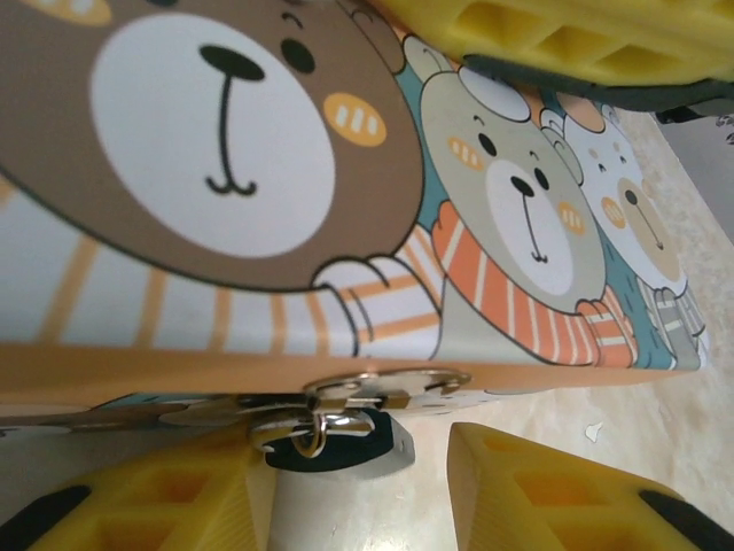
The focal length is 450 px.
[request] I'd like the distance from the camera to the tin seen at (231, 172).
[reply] The camera is 4.2 cm from the tin seen at (231, 172).
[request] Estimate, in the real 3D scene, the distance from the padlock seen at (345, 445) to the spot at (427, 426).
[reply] That's roughly 6.0 cm.
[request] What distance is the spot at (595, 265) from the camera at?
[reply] Roughly 7.4 cm.
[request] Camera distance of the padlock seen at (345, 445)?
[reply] 8.4 cm from the camera.
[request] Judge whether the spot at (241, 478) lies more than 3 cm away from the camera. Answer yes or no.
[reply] yes
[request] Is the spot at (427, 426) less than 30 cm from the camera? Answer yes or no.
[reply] yes
